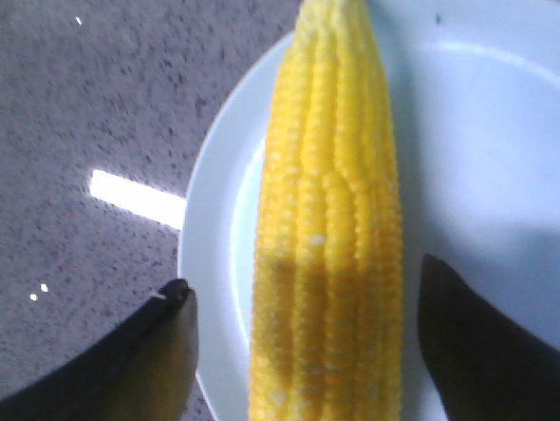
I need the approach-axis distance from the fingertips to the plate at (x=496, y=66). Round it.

about 6 centimetres

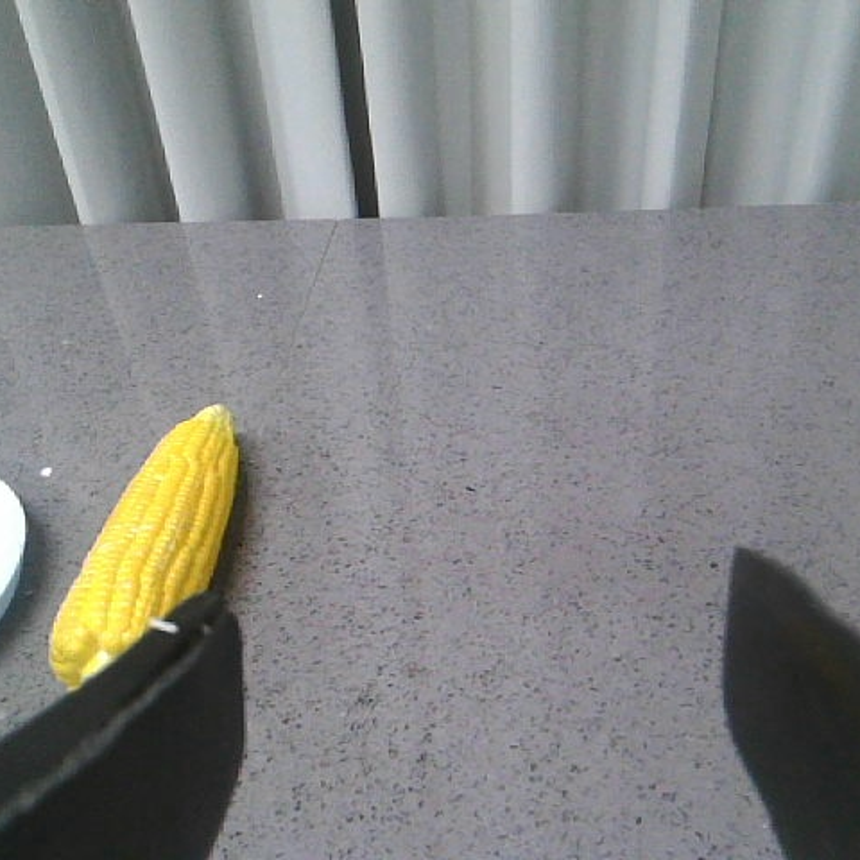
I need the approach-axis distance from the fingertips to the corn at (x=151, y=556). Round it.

about 22 centimetres

